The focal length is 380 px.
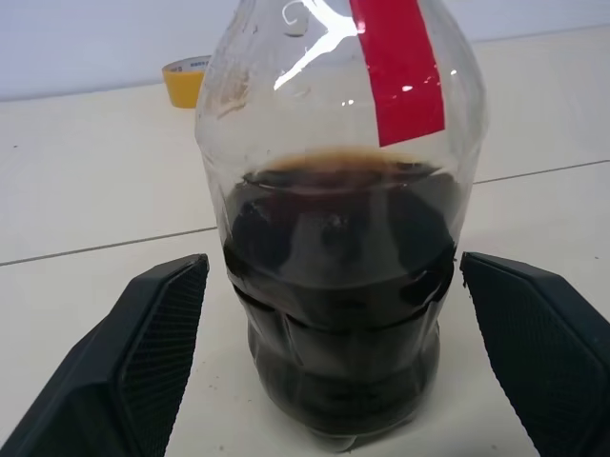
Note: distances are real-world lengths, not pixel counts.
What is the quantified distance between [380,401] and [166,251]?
147 millimetres

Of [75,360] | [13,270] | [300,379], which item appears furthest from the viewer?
[13,270]

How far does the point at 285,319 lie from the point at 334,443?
5.5 centimetres

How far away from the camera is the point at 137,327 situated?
64mm

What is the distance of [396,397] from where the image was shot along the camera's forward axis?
0.109 m

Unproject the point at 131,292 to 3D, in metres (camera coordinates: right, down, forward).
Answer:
(-0.034, 0.012, 0.072)

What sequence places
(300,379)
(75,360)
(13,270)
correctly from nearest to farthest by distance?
(75,360)
(300,379)
(13,270)

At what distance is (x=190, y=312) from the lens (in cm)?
8.5

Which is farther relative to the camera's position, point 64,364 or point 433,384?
point 433,384

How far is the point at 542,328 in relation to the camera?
0.228ft

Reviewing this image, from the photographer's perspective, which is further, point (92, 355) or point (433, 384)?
point (433, 384)

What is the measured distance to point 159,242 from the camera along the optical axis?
0.216 meters

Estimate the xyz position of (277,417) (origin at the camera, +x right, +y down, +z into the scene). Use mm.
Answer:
(-9, 61, 124)

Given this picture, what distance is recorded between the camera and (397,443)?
11.4cm

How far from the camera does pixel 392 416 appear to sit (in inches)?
4.33

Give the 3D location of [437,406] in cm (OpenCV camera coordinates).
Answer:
(4.2, 5.6, 12.0)

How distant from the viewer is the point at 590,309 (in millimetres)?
66

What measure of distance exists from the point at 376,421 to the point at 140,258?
155mm

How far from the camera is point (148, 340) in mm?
65

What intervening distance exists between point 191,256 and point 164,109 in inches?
15.12

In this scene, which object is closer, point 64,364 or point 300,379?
point 64,364

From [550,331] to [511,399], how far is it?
2.1 centimetres

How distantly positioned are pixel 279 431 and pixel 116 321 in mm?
77
